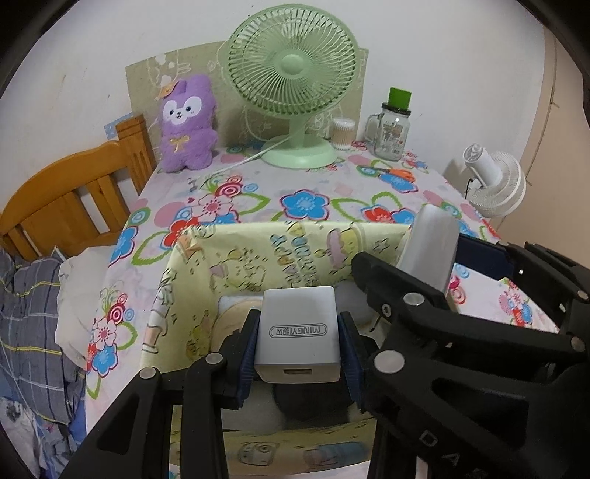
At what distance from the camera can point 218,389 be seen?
6.4 cm

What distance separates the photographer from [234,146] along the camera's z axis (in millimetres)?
510

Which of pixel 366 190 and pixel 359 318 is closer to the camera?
pixel 359 318

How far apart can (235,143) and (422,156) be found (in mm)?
625

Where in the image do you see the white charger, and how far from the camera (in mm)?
(298, 334), 99 mm

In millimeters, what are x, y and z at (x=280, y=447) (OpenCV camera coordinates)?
(-8, 86, 75)

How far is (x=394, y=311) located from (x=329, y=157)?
0.45m

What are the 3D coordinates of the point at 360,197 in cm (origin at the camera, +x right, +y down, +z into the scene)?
(10.9, -10.3, 37.1)

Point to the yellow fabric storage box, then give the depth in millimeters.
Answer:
[280, 254], 180 millimeters

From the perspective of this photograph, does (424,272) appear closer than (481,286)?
Yes

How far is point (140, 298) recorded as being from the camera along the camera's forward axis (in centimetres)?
22.4

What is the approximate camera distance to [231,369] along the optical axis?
0.07 meters

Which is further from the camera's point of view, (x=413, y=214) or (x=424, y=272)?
(x=413, y=214)

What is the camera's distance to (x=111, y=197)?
464mm

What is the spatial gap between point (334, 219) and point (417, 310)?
0.908 feet

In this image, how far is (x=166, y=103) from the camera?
0.34 meters

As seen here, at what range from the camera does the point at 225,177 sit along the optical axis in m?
0.41

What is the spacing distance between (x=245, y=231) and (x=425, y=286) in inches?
5.09

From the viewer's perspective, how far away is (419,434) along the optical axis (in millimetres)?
35
